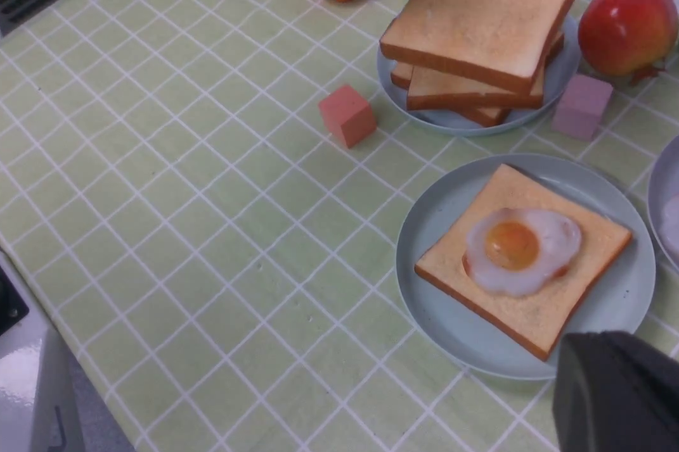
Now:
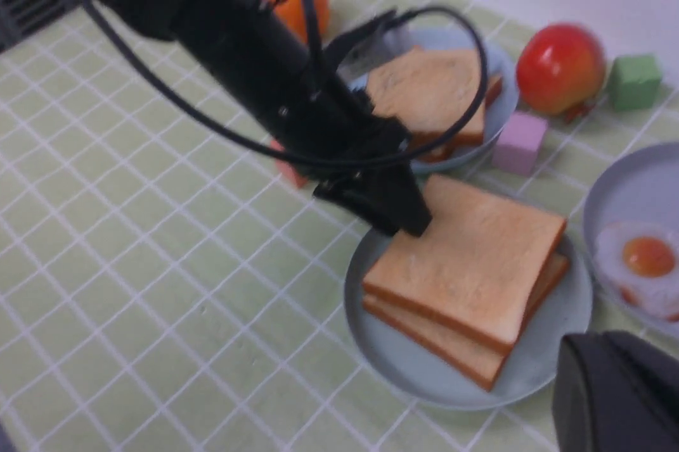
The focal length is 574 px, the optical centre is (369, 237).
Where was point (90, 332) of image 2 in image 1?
[154, 283]
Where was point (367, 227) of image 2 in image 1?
[419, 192]
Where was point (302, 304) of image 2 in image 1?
[356, 265]
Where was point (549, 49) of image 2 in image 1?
[617, 6]
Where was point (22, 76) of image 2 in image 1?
[73, 29]
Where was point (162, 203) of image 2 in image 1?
[217, 160]
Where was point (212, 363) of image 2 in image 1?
[270, 319]
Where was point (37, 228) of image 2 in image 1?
[98, 182]
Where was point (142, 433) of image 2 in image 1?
[205, 384]
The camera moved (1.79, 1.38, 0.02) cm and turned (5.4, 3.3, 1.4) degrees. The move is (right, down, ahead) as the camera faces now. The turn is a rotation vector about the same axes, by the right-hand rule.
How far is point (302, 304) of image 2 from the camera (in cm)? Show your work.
Same point in image 1: (356, 265)
Lens distortion: small
With the camera's turn undone = (356, 265) rotated by (-5.4, -3.3, -1.4) degrees = (324, 321)
Shift in x = 324 - 302 = 22 px
Pixels from centre = 324 - 369 = -45 px
Depth = (focal length · move right - pixels from centre · move ahead) / shift = (574 · 1.79 - (-45) · 0.02) / 22 = (1027.46 - (-0.9)) / 22 = 1028.36 / 22 = 46.7 cm
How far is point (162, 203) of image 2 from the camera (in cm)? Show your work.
Same point in image 1: (217, 160)
Lens distortion: small
With the camera's turn undone = (217, 160) rotated by (-5.4, -3.3, -1.4) degrees = (181, 218)
Shift in x = 181 - 162 = 19 px
Pixels from centre = 181 - 369 = -188 px
Depth = (focal length · move right - pixels from centre · move ahead) / shift = (574 · 1.79 - (-188) · 0.02) / 19 = (1027.46 - (-3.76)) / 19 = 1031.22 / 19 = 54.3 cm
